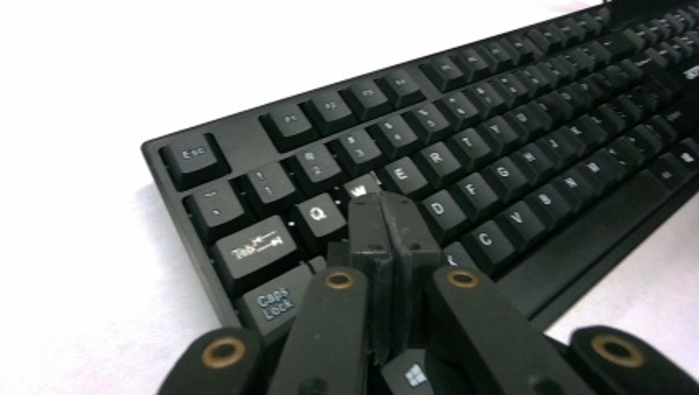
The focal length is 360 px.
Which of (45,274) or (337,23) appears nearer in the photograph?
(45,274)

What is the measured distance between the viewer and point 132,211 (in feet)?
0.432

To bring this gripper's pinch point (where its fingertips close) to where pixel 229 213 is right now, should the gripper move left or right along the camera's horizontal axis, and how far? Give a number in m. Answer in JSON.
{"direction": "left", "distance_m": 0.049}

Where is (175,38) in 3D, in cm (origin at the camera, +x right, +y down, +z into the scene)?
(-8.8, -8.1, 18.0)

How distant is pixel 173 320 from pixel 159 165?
0.052m

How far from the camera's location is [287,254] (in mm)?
114

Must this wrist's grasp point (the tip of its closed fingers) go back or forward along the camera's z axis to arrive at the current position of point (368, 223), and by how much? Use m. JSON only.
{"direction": "back", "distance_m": 0.025}

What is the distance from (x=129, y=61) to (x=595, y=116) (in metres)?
0.232

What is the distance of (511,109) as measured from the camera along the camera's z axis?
178 mm

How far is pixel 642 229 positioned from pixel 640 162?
1.53 inches

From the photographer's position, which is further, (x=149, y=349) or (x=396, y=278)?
(x=149, y=349)

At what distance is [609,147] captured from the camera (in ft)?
0.572

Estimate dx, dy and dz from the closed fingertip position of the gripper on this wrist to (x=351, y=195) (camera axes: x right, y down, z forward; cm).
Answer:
(-0.9, -0.8, 1.6)

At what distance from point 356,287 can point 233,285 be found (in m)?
0.055

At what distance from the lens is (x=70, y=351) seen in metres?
0.107

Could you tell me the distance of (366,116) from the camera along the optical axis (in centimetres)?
15.1

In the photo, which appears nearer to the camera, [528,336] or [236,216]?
[528,336]

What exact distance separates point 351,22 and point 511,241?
0.159m

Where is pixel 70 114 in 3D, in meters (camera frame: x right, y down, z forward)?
(-0.115, -0.034, 0.146)

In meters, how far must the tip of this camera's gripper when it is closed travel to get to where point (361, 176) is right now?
0.026

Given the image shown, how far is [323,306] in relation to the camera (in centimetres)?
6.2

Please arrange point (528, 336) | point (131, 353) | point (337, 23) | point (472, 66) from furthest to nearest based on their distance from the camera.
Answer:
point (337, 23)
point (472, 66)
point (131, 353)
point (528, 336)

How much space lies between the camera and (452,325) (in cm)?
6.1

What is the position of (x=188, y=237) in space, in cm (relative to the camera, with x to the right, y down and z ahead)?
(-5.1, 1.3, 11.4)

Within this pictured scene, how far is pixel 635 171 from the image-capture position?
0.175 metres

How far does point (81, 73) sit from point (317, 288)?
0.531ft

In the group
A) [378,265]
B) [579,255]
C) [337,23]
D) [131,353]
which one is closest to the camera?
[378,265]
